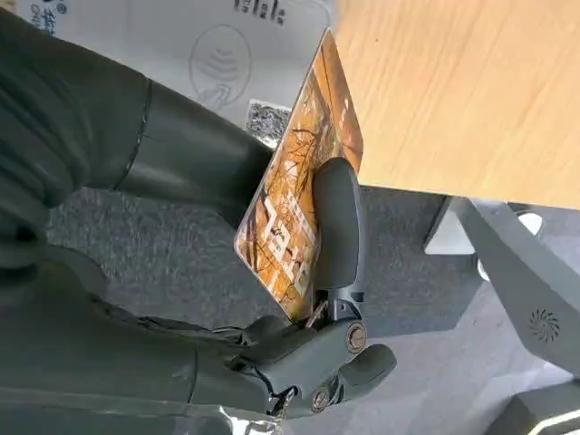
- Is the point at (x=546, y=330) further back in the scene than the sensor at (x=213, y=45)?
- Yes.
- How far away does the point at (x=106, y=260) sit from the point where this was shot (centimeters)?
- ~108.3cm.
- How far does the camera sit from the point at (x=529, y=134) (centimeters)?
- ~28.8cm.
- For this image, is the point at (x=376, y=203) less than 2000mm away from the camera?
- Yes.
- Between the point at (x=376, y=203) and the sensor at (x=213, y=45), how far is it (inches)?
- ~42.7in.
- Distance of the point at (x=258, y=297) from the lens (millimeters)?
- ~1369mm.
